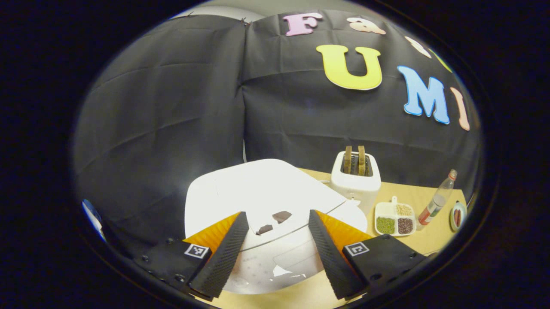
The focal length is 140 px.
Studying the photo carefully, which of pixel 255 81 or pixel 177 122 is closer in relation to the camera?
pixel 177 122

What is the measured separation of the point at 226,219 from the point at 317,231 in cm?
9.4

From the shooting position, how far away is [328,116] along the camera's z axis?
626 millimetres

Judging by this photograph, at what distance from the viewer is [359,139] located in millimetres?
597

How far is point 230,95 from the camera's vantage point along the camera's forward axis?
2.607 ft

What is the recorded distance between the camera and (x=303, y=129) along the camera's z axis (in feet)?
2.360

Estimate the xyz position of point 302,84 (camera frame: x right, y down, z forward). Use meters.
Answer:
(0.138, -0.430, 0.621)

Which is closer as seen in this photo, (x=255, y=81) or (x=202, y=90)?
(x=202, y=90)

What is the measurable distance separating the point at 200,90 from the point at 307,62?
2.069ft

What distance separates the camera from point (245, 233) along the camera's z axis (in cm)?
13.0

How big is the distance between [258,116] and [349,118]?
0.538 metres

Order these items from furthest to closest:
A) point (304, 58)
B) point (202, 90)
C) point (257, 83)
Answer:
point (257, 83) > point (202, 90) > point (304, 58)

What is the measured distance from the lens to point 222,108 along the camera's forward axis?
78.4 cm

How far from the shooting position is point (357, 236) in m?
0.079

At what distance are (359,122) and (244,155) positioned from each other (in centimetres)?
80.1

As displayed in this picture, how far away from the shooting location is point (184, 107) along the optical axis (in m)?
0.588

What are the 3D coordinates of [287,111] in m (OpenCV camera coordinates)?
(0.062, -0.283, 0.720)

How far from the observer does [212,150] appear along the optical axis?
0.799m

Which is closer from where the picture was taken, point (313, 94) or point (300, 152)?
point (313, 94)

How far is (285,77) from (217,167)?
29.93 inches

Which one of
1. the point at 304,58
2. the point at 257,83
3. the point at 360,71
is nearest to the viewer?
the point at 360,71

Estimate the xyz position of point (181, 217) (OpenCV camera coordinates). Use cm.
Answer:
(-63.5, 46.3, 66.5)

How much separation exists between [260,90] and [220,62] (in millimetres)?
379
